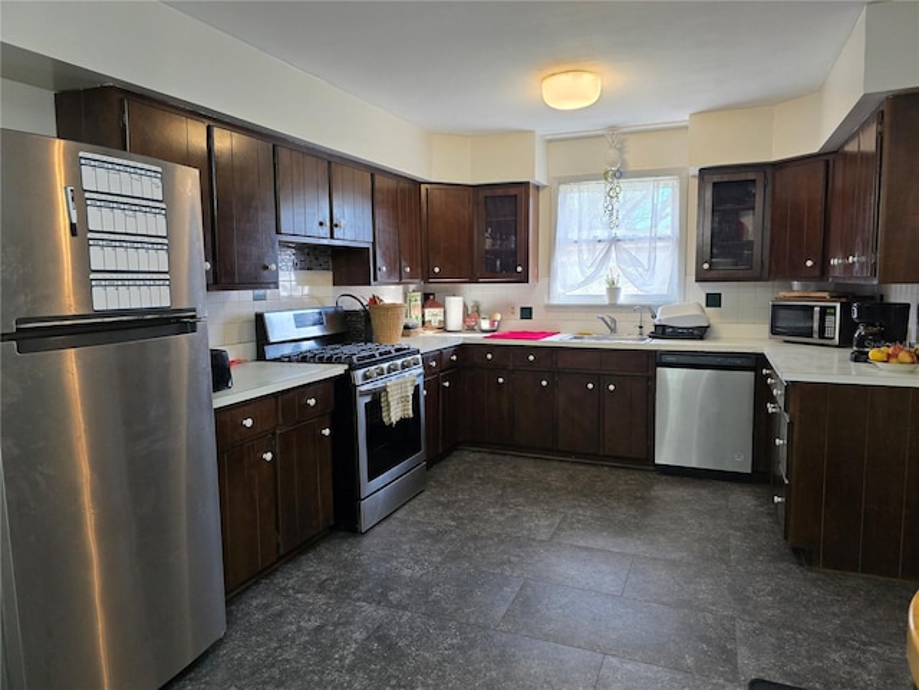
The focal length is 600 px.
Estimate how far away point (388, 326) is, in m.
4.17
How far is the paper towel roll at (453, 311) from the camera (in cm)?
517.2
